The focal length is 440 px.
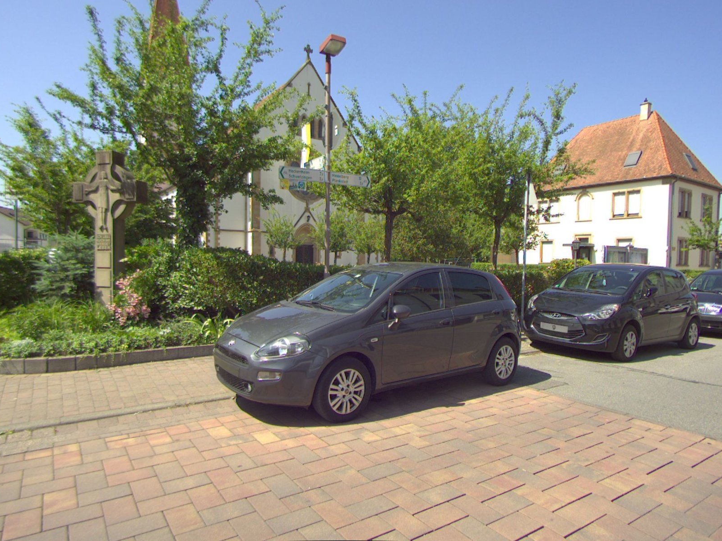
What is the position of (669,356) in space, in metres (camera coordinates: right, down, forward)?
(5.26, 1.42, 7.77)

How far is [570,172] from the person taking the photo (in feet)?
34.6

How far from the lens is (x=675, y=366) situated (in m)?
7.04

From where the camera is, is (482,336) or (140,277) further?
(140,277)

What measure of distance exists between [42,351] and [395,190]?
6502 millimetres

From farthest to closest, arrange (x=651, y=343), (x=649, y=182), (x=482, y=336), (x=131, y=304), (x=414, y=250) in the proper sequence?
(x=649, y=182) → (x=414, y=250) → (x=651, y=343) → (x=131, y=304) → (x=482, y=336)

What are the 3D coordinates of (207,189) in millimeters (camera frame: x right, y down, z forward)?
(-2503, -1273, 7151)

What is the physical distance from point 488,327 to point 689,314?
629cm

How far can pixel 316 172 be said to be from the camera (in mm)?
7328

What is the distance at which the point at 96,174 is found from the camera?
23.6 feet

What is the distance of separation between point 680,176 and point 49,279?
128ft

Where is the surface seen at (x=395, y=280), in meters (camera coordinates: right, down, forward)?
(0.37, 0.10, 4.77)

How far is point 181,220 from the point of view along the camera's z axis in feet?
23.0

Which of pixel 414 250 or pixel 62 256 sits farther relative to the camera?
pixel 414 250

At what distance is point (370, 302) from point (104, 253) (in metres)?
5.14

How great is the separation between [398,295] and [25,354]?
472cm

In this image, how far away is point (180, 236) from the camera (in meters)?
7.29

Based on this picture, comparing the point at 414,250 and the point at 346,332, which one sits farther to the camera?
the point at 414,250

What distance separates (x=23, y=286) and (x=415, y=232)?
15.5 m

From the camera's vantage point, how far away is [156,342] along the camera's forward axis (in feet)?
19.9

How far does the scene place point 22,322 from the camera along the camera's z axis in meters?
5.73

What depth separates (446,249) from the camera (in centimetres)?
2120

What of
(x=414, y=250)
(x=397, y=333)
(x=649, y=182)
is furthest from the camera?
(x=649, y=182)
